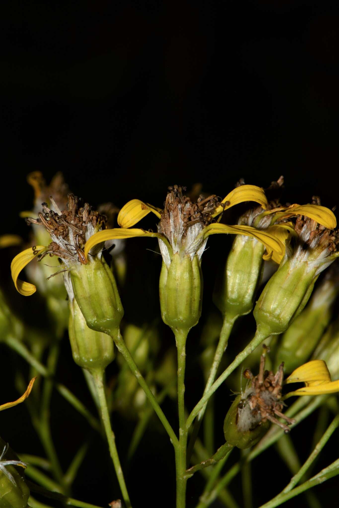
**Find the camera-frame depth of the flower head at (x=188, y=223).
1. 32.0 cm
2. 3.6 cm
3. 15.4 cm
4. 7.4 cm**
4

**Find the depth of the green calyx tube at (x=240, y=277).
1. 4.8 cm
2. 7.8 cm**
2

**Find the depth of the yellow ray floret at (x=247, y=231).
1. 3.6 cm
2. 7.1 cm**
2

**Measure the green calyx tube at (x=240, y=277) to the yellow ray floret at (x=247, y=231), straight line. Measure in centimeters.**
0.9 cm

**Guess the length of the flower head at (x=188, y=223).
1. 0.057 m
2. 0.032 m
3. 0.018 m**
3

